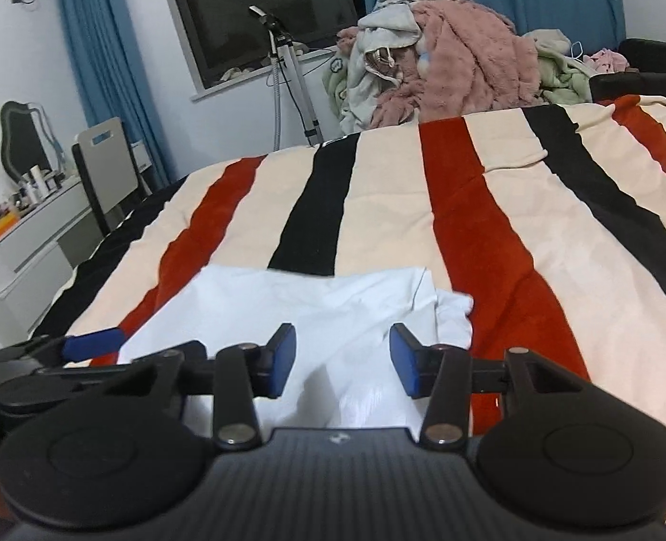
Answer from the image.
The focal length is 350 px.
Could you estimate how far point <195, 58> is from the camera? Roughly is fine. -> 5 ft
which one is more distant point <107, 109> or point <540, 332> -> point <107, 109>
Depth reading at point <531, 98>? Roughly is fine. -> 3 ft
How far is point <195, 58> to point <594, 42>? Roughly is fine. -> 7 ft
